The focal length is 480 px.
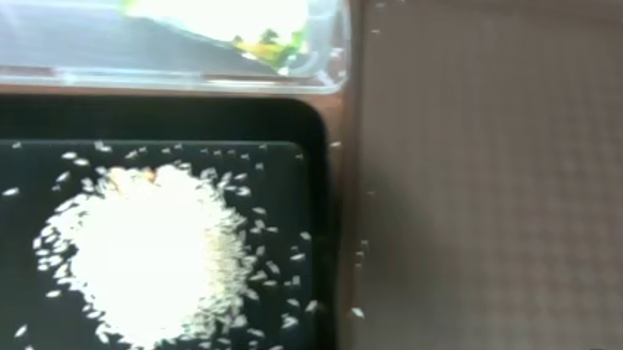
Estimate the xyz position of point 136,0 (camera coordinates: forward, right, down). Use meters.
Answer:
(0.349, -0.121, -0.121)

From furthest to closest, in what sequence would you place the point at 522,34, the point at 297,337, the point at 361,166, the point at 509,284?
the point at 522,34 > the point at 361,166 > the point at 509,284 > the point at 297,337

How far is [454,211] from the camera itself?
33.0cm

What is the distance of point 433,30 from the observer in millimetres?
408

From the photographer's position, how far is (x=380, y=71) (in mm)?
384

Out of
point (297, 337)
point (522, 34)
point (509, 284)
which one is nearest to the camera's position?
point (297, 337)

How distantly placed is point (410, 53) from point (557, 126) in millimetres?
133

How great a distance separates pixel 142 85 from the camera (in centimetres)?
35.8

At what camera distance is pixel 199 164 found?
1.102 ft

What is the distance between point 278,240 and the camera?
31.3 cm

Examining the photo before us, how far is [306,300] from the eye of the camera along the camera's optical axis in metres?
0.296

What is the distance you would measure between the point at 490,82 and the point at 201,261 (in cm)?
26.6

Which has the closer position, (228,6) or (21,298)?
(21,298)

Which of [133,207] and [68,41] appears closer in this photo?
[133,207]

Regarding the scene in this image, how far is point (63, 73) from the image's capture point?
360mm

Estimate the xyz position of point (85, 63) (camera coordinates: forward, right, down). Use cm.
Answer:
(36.1, -16.2, -7.9)

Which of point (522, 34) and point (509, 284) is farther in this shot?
point (522, 34)

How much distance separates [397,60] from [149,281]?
250mm

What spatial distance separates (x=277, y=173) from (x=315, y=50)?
10.5 centimetres

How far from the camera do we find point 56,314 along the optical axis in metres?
0.284

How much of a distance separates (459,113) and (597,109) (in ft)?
0.397

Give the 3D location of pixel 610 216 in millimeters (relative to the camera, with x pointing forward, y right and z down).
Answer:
(335, 222, 30)

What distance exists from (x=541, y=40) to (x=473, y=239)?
0.207 meters
